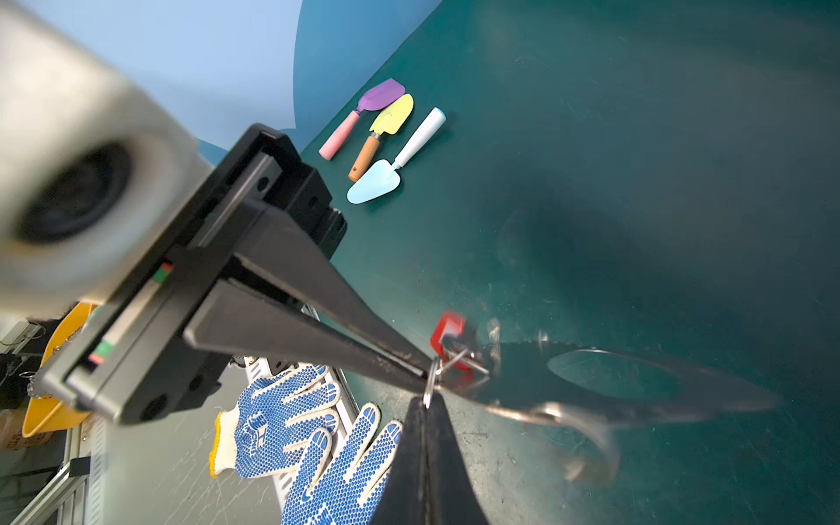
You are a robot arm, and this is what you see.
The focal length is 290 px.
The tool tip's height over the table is 0.253 m.
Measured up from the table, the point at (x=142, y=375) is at 0.298 m.
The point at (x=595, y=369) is 0.000 m above the table.
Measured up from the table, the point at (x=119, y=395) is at 0.299 m.
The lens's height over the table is 0.350 m.
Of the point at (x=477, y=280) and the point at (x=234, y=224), the point at (x=234, y=224) is higher.
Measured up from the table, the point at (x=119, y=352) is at 0.302 m.
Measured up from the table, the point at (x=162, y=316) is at 0.300 m.
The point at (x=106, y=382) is 0.301 m above the table.
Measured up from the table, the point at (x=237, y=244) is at 0.294 m.
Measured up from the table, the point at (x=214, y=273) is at 0.296 m.
